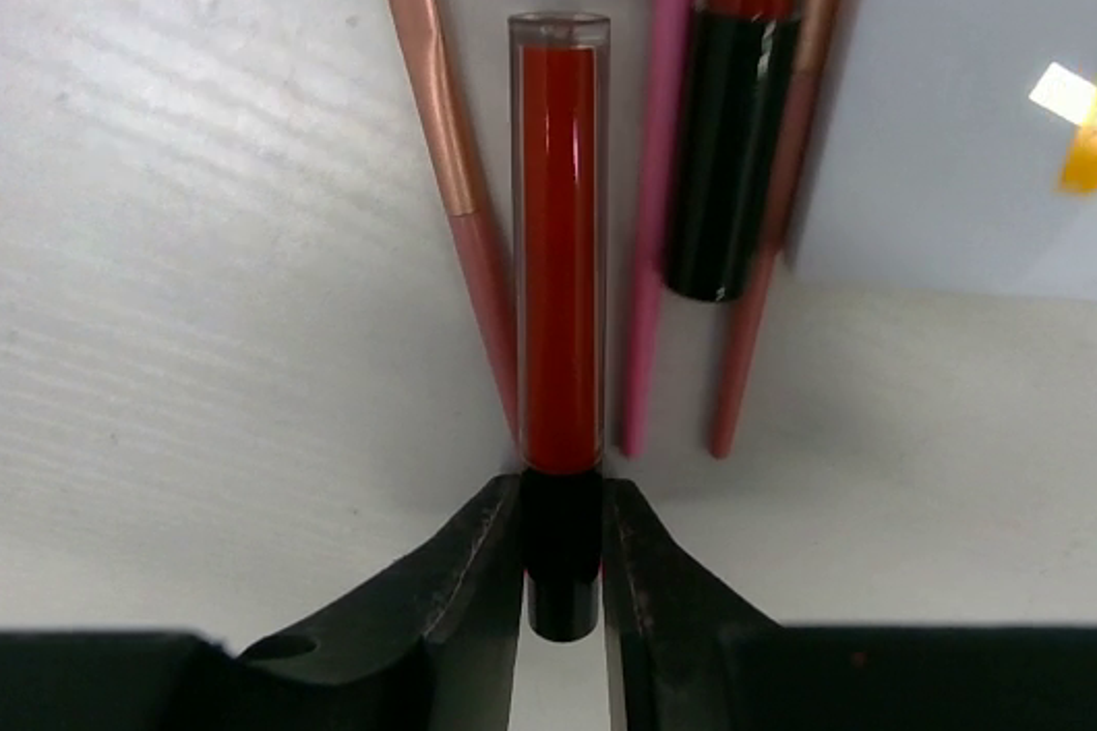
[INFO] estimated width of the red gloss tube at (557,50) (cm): 1.2
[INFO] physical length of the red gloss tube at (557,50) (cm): 6.6
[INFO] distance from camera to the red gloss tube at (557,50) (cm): 9.9
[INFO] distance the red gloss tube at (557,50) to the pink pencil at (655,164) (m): 0.021
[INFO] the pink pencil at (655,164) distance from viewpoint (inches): 4.4
